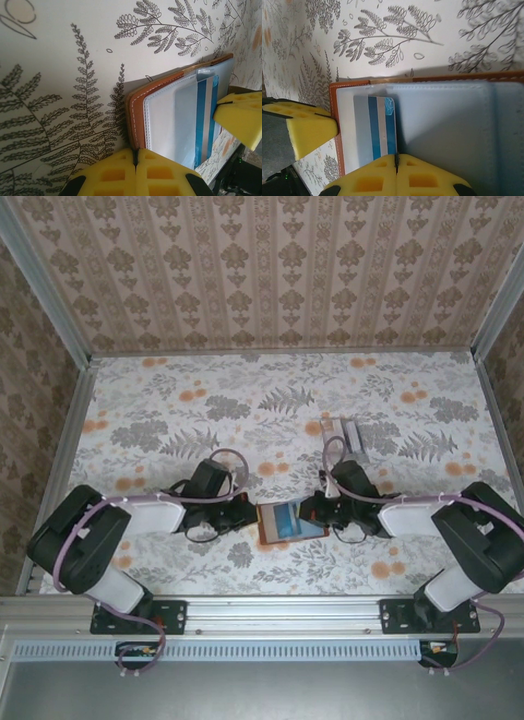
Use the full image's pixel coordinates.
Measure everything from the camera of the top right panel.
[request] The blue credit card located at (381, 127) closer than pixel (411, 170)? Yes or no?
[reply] No
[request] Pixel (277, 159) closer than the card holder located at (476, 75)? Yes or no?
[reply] No
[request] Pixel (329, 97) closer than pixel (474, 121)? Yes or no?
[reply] No
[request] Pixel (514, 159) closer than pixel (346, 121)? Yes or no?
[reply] Yes
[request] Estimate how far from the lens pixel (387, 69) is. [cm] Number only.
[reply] 11.2
